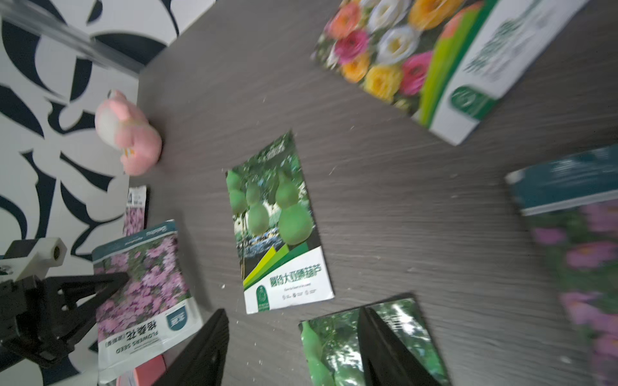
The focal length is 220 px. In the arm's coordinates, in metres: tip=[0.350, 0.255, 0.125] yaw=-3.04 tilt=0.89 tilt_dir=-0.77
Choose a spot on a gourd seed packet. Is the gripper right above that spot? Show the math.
Gourd seed packet: at (334, 344)
Going straight down, the gripper lands at: (380, 280)
Error right in the image ≈ -0.044 m
Error up in the image ≈ -0.057 m
Image right, in the arm's axes = (cos(yaw), sin(yaw)) = (cos(-3.04), sin(-3.04)) = (-0.995, -0.101)
Image up, in the arm's axes = (-sin(yaw), cos(yaw)) = (0.101, -0.995)
Move = error right · image right + error up · image up = -0.044 · (-0.995, -0.101) + (-0.057) · (0.101, -0.995) = (0.038, 0.061) m
Target = tip + move = (0.350, 0.255) + (0.038, 0.061) = (0.388, 0.316) m
Length of the move = √(0.038² + 0.061²) = 0.072 m
Lined up (within 0.02 m)? 0.072 ≥ 0.02, so no
